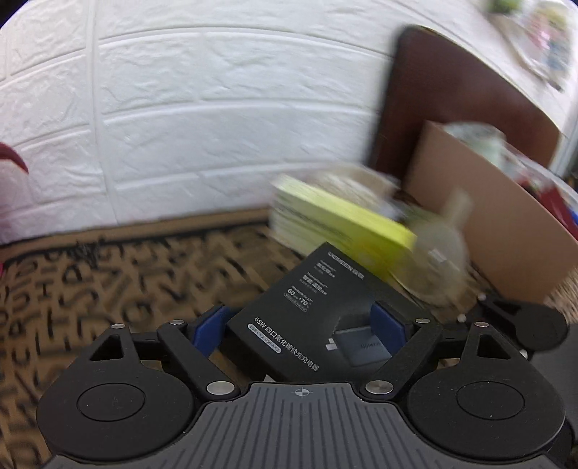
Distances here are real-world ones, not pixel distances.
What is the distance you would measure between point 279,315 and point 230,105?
210 millimetres

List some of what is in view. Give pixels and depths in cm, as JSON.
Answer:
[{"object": "brown cardboard container", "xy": [506, 224], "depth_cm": 23.4}, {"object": "black charger box", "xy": [307, 310], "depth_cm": 13.7}]

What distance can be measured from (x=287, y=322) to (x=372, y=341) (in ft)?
0.156

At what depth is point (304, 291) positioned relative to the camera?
0.484ft

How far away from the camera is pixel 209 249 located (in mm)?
244

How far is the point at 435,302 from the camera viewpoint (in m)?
0.235

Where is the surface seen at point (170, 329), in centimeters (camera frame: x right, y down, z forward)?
(-4.8, 3.2, 8.9)

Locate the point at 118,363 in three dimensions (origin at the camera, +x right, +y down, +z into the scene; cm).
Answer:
(-5.5, 3.6, 6.2)

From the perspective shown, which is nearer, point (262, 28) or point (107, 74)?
point (107, 74)

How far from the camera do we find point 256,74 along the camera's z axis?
0.222 m

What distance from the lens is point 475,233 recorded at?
0.278 meters

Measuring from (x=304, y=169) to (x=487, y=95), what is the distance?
1.143ft

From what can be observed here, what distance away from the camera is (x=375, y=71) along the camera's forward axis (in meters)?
0.263

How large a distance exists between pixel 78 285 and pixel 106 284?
32mm

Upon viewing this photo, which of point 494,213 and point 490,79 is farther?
point 490,79

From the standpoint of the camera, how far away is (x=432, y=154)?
1.029 ft

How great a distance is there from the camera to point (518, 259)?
225 mm

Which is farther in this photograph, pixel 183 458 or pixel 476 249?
pixel 476 249
